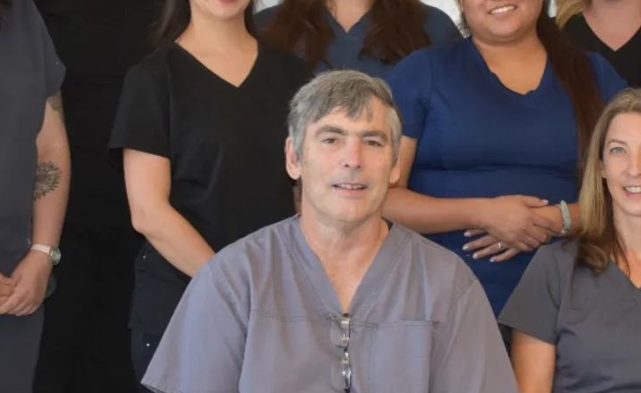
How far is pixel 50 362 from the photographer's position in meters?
2.96

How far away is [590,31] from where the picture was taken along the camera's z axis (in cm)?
294

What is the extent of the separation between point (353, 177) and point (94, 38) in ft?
3.64

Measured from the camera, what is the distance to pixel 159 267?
8.23 ft

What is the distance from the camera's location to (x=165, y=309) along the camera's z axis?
8.19ft

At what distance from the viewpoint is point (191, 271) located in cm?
243

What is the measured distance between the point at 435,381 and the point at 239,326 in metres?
0.34

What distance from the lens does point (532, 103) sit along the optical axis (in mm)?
2552

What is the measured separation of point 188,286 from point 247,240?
173mm

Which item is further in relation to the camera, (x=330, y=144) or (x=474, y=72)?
(x=474, y=72)

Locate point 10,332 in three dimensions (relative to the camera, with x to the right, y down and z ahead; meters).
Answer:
(-0.63, 0.28, 2.61)

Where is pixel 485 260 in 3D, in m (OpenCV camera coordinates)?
(0.34, 0.13, 2.54)

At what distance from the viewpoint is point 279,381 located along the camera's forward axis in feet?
6.64

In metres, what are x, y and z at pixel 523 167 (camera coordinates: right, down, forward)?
(0.41, -0.06, 2.54)

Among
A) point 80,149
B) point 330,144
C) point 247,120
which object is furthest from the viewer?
point 80,149

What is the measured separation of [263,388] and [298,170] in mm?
372

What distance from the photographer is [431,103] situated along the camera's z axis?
8.45ft

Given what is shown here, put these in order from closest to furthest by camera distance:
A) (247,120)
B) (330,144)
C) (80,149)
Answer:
(330,144)
(247,120)
(80,149)

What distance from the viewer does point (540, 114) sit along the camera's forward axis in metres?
2.54

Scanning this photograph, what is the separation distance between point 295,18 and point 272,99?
1.25ft

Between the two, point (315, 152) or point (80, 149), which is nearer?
point (315, 152)

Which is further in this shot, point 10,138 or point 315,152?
point 10,138

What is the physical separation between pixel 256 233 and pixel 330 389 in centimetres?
31
